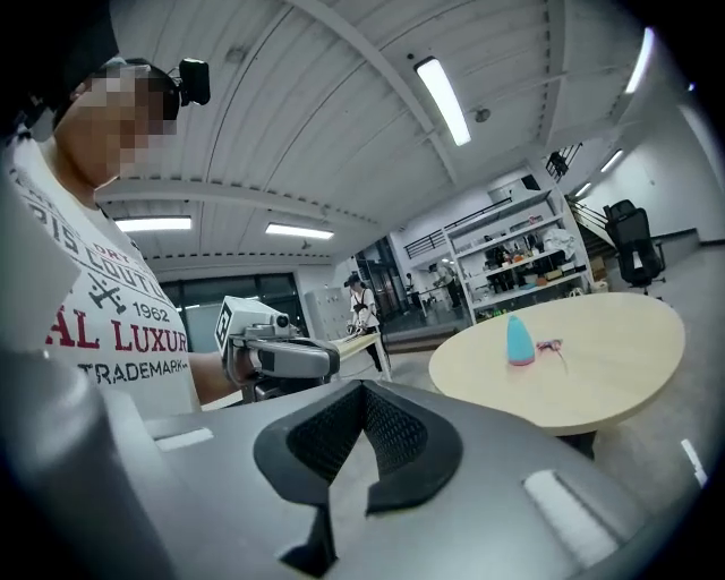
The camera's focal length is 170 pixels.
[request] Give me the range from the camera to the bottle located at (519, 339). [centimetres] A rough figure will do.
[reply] 39 centimetres
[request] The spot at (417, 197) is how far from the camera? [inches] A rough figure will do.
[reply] 123 inches
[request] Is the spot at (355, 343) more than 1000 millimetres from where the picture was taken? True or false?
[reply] true
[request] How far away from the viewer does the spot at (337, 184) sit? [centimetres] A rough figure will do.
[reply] 221 centimetres
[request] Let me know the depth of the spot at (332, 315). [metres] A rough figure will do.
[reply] 4.01 metres
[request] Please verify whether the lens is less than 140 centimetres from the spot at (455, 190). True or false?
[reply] false
